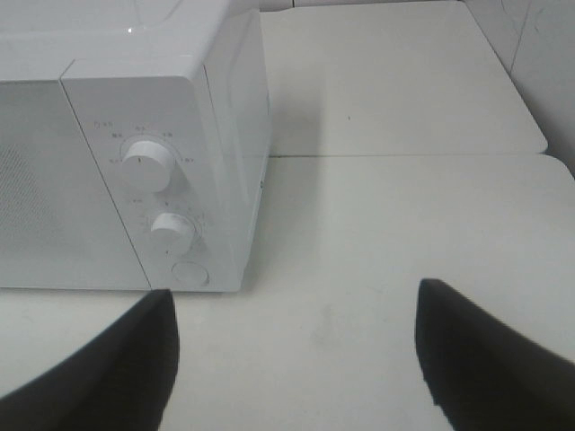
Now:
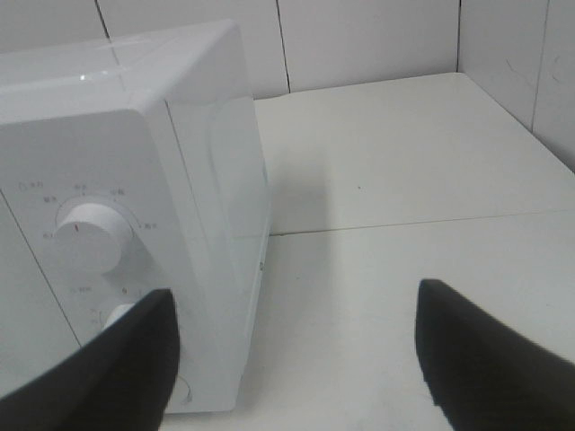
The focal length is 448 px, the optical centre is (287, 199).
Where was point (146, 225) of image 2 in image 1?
[187, 159]
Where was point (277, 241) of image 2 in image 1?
[275, 162]
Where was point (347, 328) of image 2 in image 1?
[326, 237]
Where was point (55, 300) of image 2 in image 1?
[113, 205]
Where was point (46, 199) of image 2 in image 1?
[113, 135]
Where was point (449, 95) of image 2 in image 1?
[446, 26]
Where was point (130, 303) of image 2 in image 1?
on the gripper
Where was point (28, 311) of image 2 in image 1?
[91, 211]
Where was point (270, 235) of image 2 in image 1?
[269, 157]
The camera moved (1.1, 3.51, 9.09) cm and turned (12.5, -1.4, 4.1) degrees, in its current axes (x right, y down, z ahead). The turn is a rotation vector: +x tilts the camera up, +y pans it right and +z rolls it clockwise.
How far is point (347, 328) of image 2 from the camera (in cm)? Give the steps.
Same point in image 1: (326, 237)
Lens distortion: small
Without the rotation = (326, 237) rotated by (-12.5, 1.4, -4.1) degrees = (345, 336)
Shift in y = 336 - 328 = 8 px, too small to triangulate
Depth by eye ≈ 40.2 cm
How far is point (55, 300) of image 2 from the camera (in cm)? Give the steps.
Same point in image 1: (113, 205)
Lens distortion: small
Without the rotation = (113, 205) rotated by (-12.5, 1.4, -4.1) degrees = (125, 317)
Shift in x = 125 - 55 = 70 px
Pixels from centre = 125 - 287 = -162 px
Depth = (focal length × move right - pixels from centre × move ahead) / shift = (448 × 1.1 - (-162) × 9.09) / 70 = (492.8 - (-1472.58)) / 70 = 1965.38 / 70 = 28.1 cm
